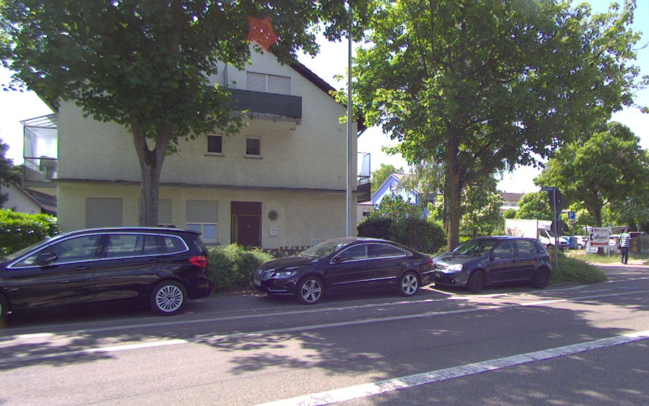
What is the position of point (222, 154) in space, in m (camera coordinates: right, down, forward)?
(-4.25, -1.93, 19.75)

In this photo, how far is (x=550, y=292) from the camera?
10872 mm

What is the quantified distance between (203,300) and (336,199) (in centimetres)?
1190

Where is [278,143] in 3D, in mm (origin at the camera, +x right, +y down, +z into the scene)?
(-2027, -2491, 20509)

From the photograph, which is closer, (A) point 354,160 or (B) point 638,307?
(B) point 638,307

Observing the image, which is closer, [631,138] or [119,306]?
[119,306]

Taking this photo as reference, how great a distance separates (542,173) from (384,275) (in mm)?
24691

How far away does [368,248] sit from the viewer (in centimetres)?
1082

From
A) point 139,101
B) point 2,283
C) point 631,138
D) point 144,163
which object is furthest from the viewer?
point 631,138

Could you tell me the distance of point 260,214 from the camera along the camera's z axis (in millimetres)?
20129

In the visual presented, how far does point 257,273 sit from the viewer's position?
406 inches

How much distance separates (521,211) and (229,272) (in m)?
49.4

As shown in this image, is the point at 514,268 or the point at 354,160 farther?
the point at 354,160

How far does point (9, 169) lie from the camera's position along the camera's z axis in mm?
39242

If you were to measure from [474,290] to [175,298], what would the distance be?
7394mm

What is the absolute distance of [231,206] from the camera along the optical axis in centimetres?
1977

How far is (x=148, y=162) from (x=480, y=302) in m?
8.39

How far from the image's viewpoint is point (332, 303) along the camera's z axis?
9792 millimetres

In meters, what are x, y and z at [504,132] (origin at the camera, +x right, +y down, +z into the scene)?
(6.27, -2.34, 15.58)

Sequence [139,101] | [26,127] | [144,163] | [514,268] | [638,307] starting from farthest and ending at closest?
[26,127], [514,268], [144,163], [139,101], [638,307]

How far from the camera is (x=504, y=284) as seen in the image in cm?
1303

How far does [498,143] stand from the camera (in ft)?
59.2

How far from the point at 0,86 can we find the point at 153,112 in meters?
3.86
